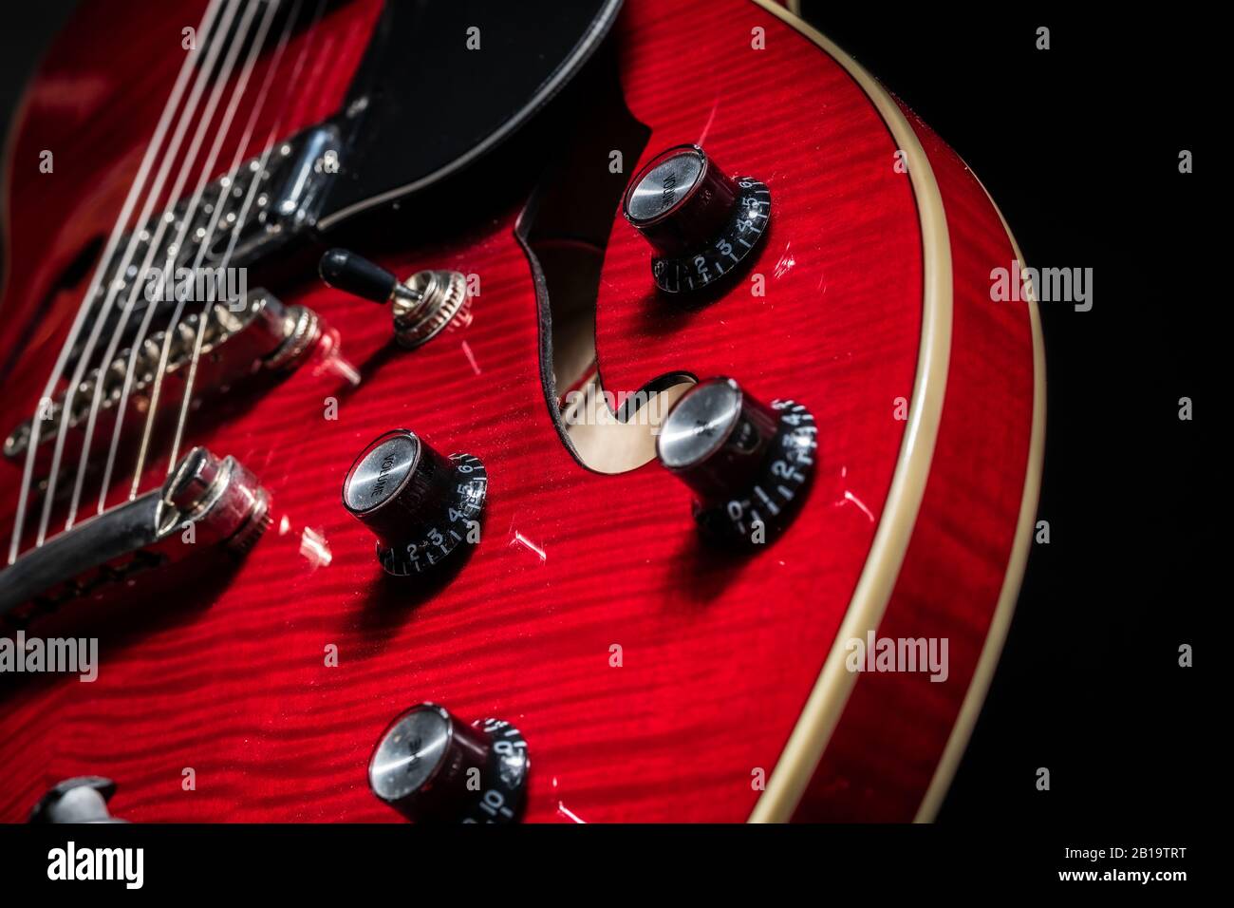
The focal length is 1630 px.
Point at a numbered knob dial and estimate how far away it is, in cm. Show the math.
Position in the image: (739, 459)
Opposite edges: (689, 390), (788, 522)
Size in the image = sqrt((788 - 689)**2 + (522 - 390)**2) = 165 px
True size ~ 2.6 cm
Distance = focal length * true size / size in the image = 1630 * 2.6 / 165 = 25.7 cm
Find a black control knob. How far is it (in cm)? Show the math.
Position in the image: (451, 767)
Opposite edges: (373, 756), (526, 779)
Size in the image = sqrt((526 - 373)**2 + (779 - 756)**2) = 155 px
True size ~ 2.5 cm
Distance = focal length * true size / size in the image = 1630 * 2.5 / 155 = 26.3 cm
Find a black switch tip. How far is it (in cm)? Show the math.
Position in the image: (357, 275)
Opposite edges: (321, 261), (393, 291)
Size in the image = sqrt((393 - 321)**2 + (291 - 261)**2) = 78 px
True size ~ 1.7 cm
Distance = focal length * true size / size in the image = 1630 * 1.7 / 78 = 35.5 cm
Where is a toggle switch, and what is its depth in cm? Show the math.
Position in the image: (402, 295)
Opposite edges: (319, 264), (456, 315)
Size in the image = sqrt((456 - 319)**2 + (315 - 264)**2) = 146 px
True size ~ 3.2 cm
Distance = focal length * true size / size in the image = 1630 * 3.2 / 146 = 35.7 cm
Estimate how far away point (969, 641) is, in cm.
25.7
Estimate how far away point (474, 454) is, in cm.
31.8
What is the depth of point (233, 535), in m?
0.348
